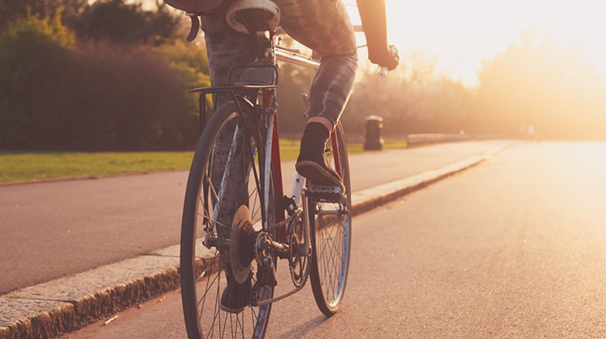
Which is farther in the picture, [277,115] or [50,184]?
[50,184]

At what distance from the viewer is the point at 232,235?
9.29 ft

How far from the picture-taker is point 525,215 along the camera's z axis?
935 cm

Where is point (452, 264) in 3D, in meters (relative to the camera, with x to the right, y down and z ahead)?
(1.04, 0.66, 5.87)

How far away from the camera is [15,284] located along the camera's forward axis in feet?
14.6

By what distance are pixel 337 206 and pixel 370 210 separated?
18.2ft

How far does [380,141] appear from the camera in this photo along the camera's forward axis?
32353 mm

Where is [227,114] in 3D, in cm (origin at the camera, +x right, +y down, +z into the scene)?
(-25, -18, 275)

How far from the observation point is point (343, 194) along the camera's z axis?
11.6ft

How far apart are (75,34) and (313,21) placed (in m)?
33.6

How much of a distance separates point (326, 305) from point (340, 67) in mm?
1221

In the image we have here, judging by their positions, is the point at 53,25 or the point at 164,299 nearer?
the point at 164,299

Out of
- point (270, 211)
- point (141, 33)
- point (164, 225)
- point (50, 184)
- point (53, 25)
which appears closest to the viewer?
point (270, 211)

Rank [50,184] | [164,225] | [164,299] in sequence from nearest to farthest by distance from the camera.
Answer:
1. [164,299]
2. [164,225]
3. [50,184]

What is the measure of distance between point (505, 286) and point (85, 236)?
3164 millimetres

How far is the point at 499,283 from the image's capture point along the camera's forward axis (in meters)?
5.13

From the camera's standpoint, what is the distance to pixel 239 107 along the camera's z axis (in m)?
2.83

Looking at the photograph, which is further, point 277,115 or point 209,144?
point 277,115

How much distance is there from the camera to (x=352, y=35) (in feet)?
11.5

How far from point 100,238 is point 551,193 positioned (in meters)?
8.26

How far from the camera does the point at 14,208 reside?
27.6ft

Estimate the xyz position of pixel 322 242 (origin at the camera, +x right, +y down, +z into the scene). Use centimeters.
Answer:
(10, 36, 412)

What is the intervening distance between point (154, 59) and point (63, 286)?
28.2 m
